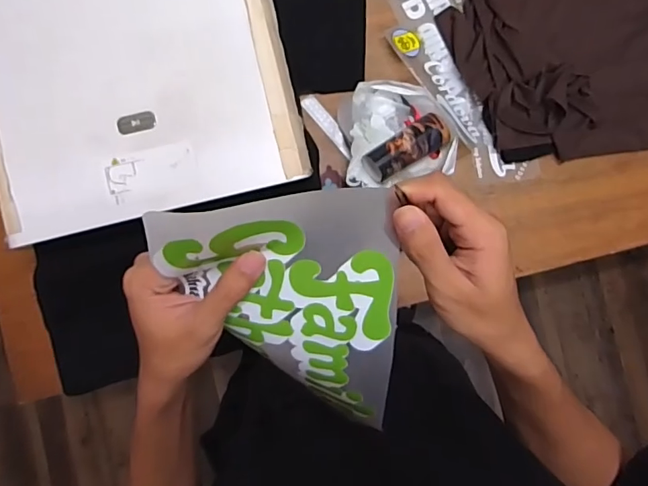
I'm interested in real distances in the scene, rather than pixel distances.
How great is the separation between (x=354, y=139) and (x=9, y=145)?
47.2 centimetres

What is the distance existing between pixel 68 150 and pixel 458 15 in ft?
2.103

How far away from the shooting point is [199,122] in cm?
62.3

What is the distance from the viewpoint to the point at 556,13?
0.763 m

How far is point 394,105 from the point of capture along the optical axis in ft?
2.583

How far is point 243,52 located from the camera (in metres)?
0.624

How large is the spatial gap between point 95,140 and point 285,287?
17.30 inches

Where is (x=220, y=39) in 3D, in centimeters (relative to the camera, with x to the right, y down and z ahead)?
(-13.5, -26.7, 62.4)

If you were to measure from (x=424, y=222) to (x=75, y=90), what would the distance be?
546mm

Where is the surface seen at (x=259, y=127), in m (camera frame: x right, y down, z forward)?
(-0.084, -0.151, 0.624)

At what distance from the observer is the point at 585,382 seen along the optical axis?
1.605m

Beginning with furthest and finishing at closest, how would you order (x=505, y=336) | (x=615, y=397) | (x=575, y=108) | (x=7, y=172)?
(x=615, y=397)
(x=575, y=108)
(x=7, y=172)
(x=505, y=336)

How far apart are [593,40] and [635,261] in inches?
44.22

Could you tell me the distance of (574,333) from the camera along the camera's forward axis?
1593mm

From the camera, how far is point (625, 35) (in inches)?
30.19

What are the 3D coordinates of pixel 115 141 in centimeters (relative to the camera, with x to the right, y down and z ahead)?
(-27.0, -13.1, 61.6)

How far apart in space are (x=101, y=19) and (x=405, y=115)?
18.26 inches

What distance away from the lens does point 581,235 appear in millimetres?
802

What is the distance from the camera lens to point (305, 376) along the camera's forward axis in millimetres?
346

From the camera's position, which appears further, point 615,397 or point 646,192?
point 615,397

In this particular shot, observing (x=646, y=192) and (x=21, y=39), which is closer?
(x=21, y=39)

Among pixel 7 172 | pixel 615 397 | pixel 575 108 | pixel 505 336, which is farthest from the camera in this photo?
pixel 615 397
